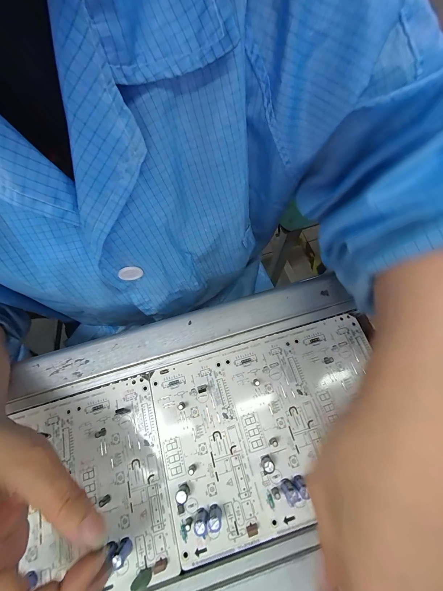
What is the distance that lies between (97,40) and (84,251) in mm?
122

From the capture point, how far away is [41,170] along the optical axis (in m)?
0.139

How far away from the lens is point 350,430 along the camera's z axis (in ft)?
0.424

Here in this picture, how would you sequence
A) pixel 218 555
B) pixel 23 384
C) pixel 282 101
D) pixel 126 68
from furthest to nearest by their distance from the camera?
pixel 23 384 > pixel 218 555 > pixel 282 101 > pixel 126 68

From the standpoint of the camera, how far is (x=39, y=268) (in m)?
0.190

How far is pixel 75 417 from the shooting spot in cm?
23.7

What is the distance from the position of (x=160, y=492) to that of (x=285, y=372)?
0.155m

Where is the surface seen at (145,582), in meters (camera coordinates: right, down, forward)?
(-0.057, 0.215, 0.181)

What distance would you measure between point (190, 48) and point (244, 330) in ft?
0.710

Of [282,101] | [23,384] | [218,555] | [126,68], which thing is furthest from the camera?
[23,384]

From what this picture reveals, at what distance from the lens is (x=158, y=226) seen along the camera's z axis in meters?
0.184

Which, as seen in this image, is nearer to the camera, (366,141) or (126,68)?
(126,68)

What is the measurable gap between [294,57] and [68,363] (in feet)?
1.015

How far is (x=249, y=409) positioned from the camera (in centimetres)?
23.6

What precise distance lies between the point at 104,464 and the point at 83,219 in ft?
0.698

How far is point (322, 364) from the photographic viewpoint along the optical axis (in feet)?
0.817

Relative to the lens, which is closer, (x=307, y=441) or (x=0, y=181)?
(x=0, y=181)

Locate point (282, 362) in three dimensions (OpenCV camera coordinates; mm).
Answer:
(64, 69, 251)

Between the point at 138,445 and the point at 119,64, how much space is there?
27.9 centimetres

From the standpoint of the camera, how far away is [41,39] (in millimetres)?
118

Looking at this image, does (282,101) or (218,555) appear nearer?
(282,101)

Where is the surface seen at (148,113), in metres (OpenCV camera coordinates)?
(-0.045, -0.112, 0.149)

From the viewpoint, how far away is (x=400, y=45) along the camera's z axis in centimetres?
14.8
